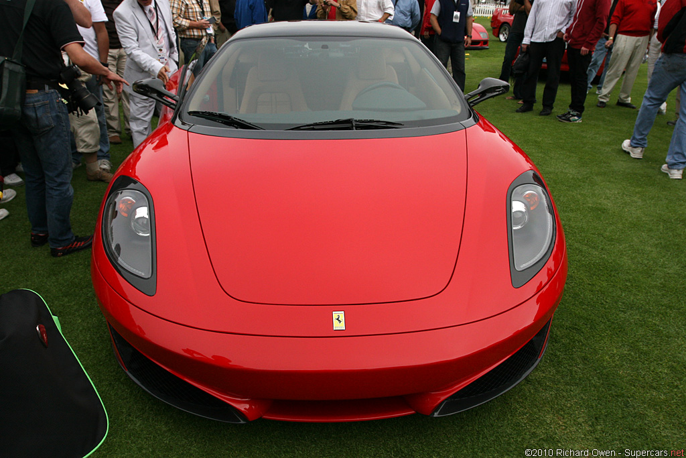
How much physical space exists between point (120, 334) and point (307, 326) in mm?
684

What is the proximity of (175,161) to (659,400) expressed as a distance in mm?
2194

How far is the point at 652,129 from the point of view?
19.6 ft

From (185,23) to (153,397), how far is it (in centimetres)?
460

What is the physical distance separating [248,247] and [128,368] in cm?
61

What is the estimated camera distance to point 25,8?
2.38 m

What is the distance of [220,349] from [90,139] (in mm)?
3322

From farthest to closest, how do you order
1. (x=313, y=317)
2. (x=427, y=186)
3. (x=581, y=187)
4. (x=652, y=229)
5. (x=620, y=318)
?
(x=581, y=187), (x=652, y=229), (x=620, y=318), (x=427, y=186), (x=313, y=317)

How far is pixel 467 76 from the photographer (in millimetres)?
9445

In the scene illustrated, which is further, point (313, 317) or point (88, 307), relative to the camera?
point (88, 307)

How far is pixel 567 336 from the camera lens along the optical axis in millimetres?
2164

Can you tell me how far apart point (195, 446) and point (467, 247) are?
1.19m

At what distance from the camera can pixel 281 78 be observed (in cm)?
241

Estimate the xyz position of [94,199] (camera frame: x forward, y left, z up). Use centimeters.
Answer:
(378, 206, 24)

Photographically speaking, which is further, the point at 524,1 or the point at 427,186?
the point at 524,1

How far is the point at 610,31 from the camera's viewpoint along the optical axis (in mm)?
6855

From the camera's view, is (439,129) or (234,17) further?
(234,17)

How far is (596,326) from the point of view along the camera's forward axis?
2.23 metres

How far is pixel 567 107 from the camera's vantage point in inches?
285

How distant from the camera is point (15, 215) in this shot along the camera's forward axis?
139 inches

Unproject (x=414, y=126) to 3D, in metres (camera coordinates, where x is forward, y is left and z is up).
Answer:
(2.14, -0.33, 0.48)

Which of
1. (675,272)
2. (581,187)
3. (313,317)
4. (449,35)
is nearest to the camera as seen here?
(313,317)

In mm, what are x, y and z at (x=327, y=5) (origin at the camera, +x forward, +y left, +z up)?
(6855, 227, 3355)
